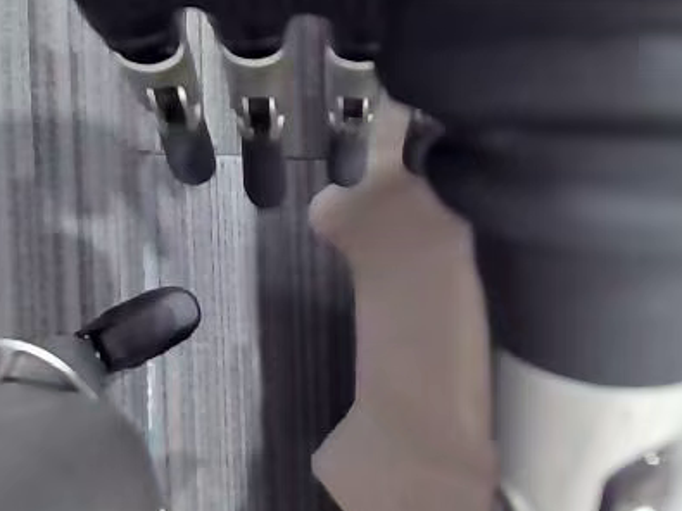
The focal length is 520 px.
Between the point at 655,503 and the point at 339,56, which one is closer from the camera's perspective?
the point at 655,503

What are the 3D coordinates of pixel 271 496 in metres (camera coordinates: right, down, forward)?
(-0.083, 0.292, 0.624)

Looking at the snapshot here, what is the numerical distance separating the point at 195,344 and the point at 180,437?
105 millimetres

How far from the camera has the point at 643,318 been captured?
0.063m

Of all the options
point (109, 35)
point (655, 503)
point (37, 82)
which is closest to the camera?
point (655, 503)

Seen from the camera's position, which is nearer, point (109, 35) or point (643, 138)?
point (643, 138)

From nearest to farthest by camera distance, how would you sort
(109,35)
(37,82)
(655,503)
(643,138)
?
(643,138)
(655,503)
(109,35)
(37,82)

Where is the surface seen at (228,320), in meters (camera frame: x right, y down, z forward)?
(-0.128, 0.075, 0.591)

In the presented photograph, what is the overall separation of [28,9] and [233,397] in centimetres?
49.3

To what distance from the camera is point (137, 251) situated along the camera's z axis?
0.583m

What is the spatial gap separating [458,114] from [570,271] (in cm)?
2.3

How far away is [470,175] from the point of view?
0.064 metres

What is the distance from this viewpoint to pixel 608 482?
74 millimetres

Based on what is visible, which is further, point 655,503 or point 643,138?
point 655,503

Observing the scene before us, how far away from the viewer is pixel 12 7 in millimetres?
569

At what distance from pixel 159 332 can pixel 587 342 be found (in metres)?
0.518

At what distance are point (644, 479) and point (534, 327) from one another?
0.029 metres

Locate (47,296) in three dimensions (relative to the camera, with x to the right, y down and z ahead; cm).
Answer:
(-32.5, 4.5, 56.6)

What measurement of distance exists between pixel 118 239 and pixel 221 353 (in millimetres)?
173

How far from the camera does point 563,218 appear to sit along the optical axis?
6.0cm

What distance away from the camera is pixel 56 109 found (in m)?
0.582

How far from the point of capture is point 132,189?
1.933 ft

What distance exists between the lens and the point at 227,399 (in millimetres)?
592
